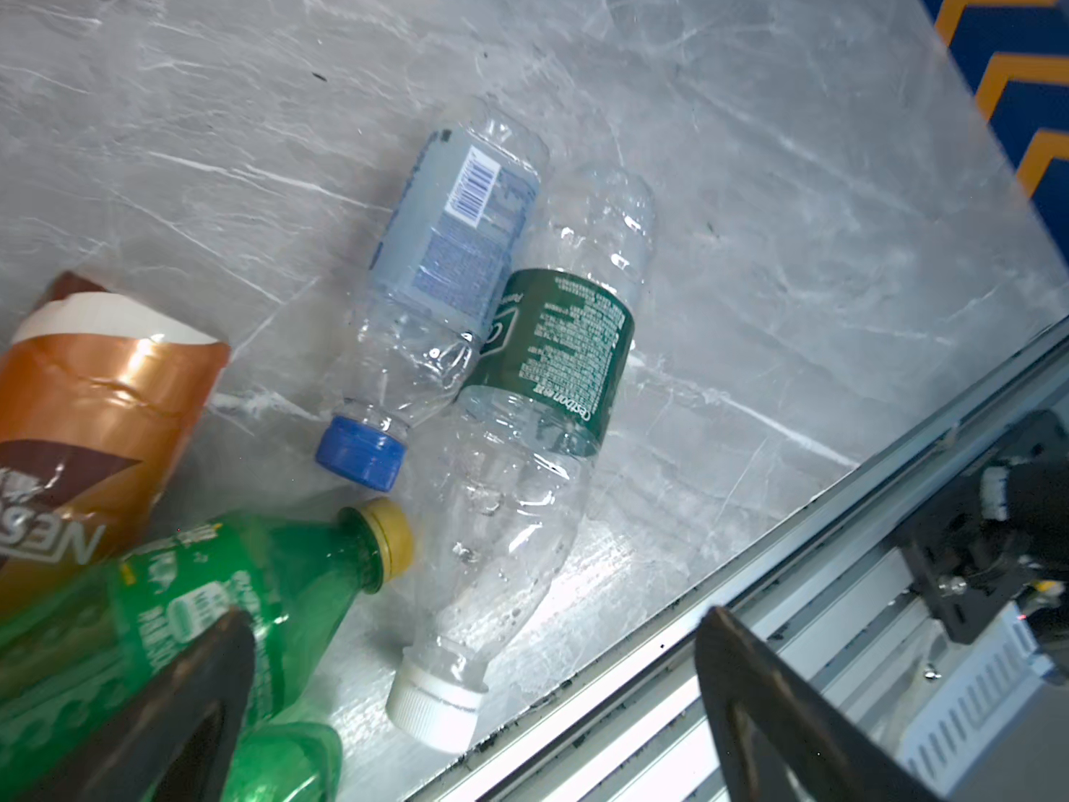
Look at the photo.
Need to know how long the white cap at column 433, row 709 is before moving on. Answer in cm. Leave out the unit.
3.0
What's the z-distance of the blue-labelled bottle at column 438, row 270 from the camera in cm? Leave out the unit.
19.0
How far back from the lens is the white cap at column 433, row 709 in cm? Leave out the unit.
16.0
